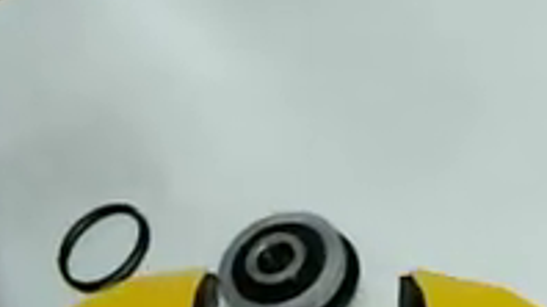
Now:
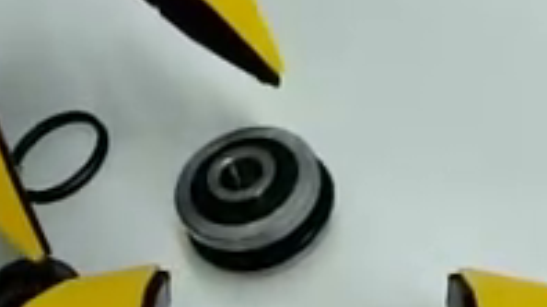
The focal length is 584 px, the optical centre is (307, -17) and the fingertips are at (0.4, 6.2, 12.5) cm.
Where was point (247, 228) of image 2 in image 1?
[284, 305]
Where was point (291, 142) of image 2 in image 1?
[316, 223]
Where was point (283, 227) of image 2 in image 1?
[316, 302]
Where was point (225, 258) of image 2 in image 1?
out of view
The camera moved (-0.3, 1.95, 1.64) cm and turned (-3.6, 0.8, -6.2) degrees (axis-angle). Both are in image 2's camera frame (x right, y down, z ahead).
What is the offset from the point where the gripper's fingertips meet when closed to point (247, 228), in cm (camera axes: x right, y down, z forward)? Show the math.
Same point in image 1: (284, 305)
Lens distortion: too large to triangulate
Depth by eye ~ 14.3 cm
Right of the camera ~ -1.6 cm
Down from the camera ~ 6.4 cm
Offset = (right, down, depth) - fingertips = (-1.6, 6.4, 14.3) - (0.4, 6.2, 12.5) = (-2.0, 0.2, 1.8) cm
Would closing now pinch that exact spot? no
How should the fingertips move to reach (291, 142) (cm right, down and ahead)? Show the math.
Same point in image 1: (316, 223)
Lens distortion: too large to triangulate
Depth by eye ~ 16.4 cm
Right of the camera = (x - centre x) * depth / focal length = (291 - 307) * 16.4 / 584 = -0.4 cm
Down from the camera = (y - centre y) * depth / focal length = (142 - (-17)) * 16.4 / 584 = 4.5 cm
Offset = (right, down, depth) - fingertips = (-0.4, 4.5, 16.4) - (0.4, 6.2, 12.5) = (-0.8, -1.7, 3.9) cm
Would closing now pinch that exact spot? no
